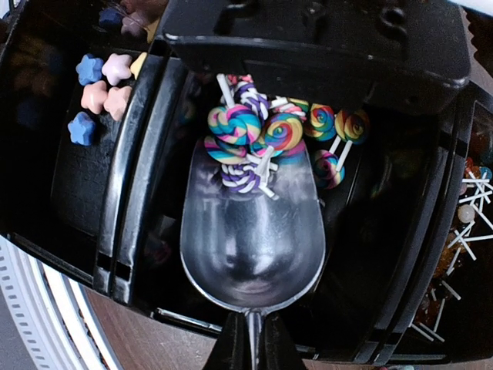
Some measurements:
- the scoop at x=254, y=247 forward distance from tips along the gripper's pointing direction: 2.8 centimeters
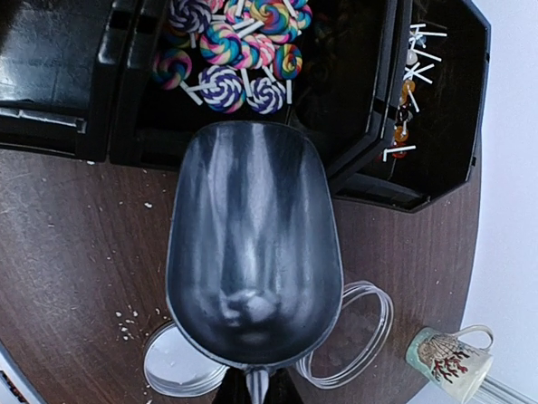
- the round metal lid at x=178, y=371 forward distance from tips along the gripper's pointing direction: 10.7 centimeters
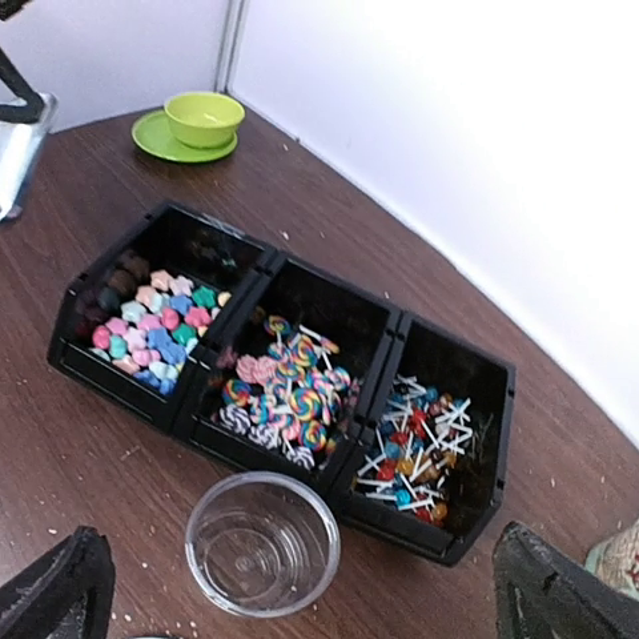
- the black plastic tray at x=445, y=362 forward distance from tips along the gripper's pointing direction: 28.2 centimeters
